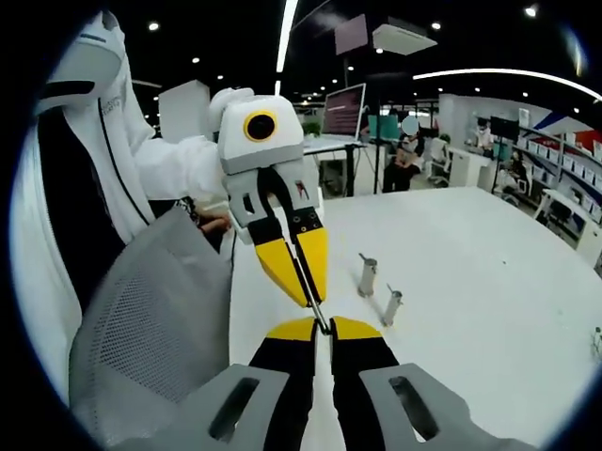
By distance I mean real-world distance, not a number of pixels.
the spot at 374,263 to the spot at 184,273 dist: 0.284 m.
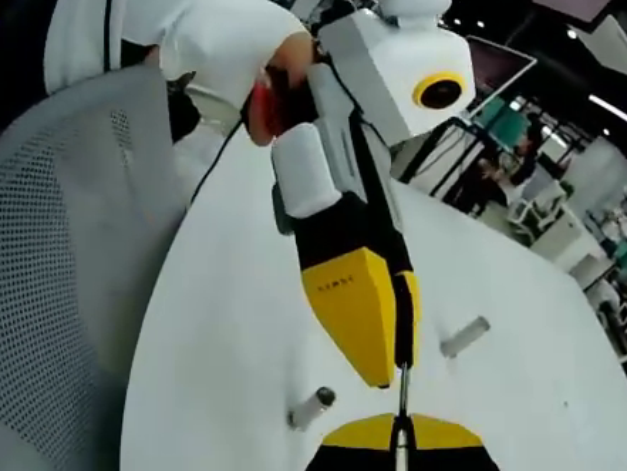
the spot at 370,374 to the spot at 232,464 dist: 0.147 m.
